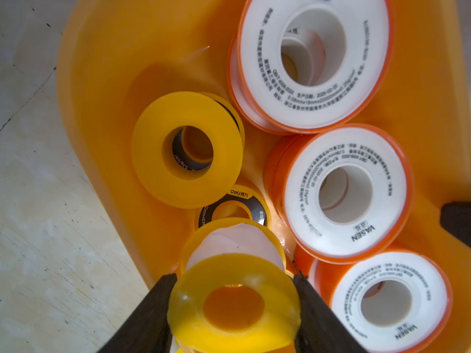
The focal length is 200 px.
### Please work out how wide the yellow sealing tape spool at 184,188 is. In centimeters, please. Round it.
About 6 centimeters.

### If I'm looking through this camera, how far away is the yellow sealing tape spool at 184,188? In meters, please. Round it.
I'd estimate 0.11 meters.

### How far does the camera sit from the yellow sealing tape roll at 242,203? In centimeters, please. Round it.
Depth: 14 centimeters.

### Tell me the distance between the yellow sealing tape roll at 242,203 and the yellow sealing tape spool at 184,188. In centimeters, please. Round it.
Looks like 5 centimeters.

